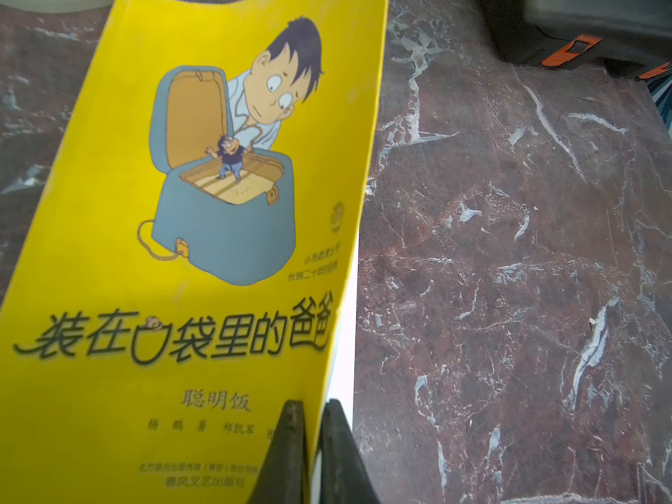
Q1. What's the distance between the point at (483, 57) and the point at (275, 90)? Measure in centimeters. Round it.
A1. 25 centimeters

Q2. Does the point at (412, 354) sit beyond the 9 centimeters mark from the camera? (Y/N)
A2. Y

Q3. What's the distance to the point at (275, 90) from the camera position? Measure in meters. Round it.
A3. 0.13 meters

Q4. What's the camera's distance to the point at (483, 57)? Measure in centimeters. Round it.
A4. 29 centimeters

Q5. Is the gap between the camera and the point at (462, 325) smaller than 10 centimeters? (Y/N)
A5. N

